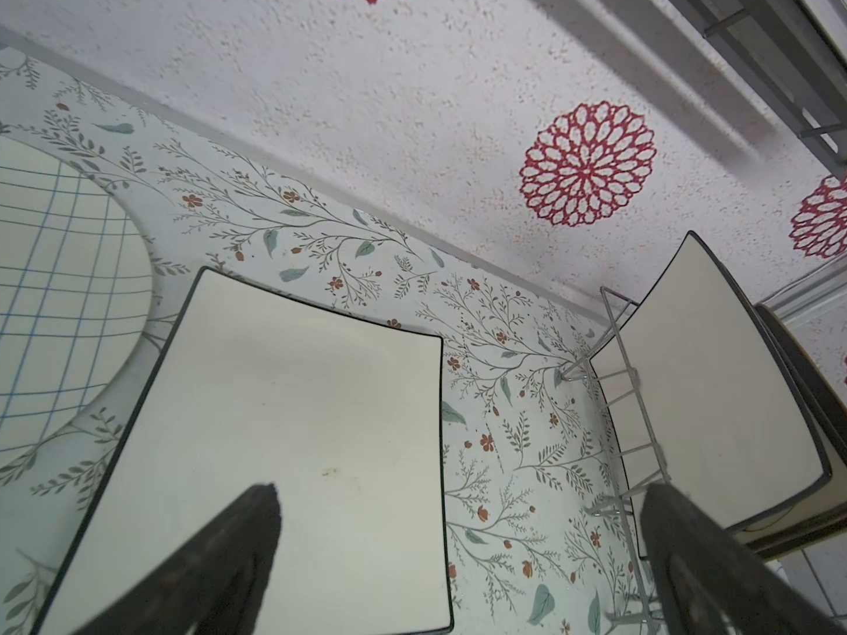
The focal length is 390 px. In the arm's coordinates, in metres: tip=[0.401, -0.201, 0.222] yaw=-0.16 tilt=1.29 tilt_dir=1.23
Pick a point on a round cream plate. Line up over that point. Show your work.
Round cream plate: at (42, 258)
Where the gripper would land: (254, 616)
Gap right in the picture ≈ -0.197 m
Gap up in the picture ≈ 0.170 m
Picture right, in the arm's axes = (cos(yaw), sin(yaw)) = (cos(-0.16), sin(-0.16)) = (0.987, -0.159)
Picture up, in the arm's axes = (-sin(yaw), cos(yaw)) = (0.159, 0.987)
Move = gap right × picture right + gap up × picture up = -0.197 × (0.987, -0.159) + 0.170 × (0.159, 0.987) = (-0.167, 0.199) m
Goal = tip + move = (0.401, -0.201) + (-0.167, 0.199) = (0.234, -0.002) m
Length of the move = √((-0.167)² + 0.199²) = 0.260 m
Lined up before the move (within 0.02 m)? 0.260 ≥ 0.02, so no
